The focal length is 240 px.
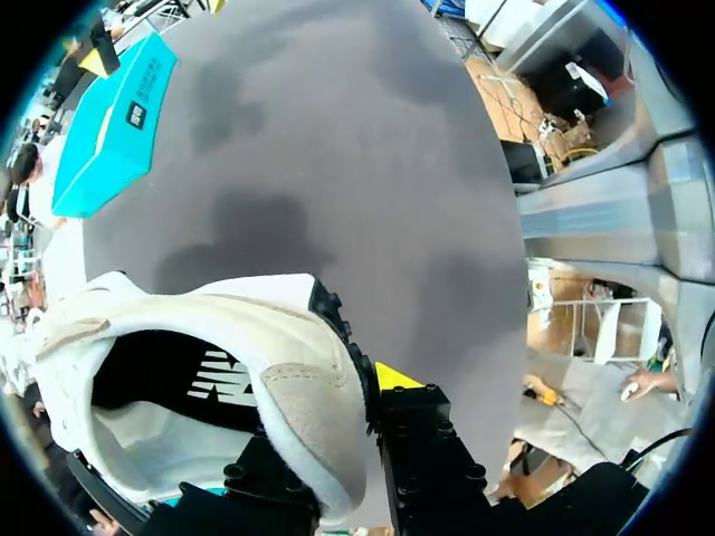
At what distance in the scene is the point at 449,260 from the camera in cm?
32.8

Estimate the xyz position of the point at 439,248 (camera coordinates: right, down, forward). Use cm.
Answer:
(12.1, -3.6, 32.6)

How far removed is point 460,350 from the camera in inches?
13.37

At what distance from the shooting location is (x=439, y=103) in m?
0.31

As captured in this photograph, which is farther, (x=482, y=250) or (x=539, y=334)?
(x=539, y=334)

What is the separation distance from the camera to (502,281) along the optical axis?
335 mm

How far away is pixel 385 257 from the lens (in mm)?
323

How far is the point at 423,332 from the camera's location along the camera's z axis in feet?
1.09

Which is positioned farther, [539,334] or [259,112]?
[539,334]

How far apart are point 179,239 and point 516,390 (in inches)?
26.85

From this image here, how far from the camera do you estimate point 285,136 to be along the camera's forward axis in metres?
0.30

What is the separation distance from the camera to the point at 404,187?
1.038 feet

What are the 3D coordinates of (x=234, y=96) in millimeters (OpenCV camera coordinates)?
(-215, -313, 289)

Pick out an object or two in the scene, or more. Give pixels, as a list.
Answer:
- shoe (191, 385)
- teal box (113, 124)

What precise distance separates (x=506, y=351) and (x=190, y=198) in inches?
23.58

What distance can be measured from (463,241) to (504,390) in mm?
305

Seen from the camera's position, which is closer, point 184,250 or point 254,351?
point 254,351

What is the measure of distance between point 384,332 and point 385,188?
8.05 inches
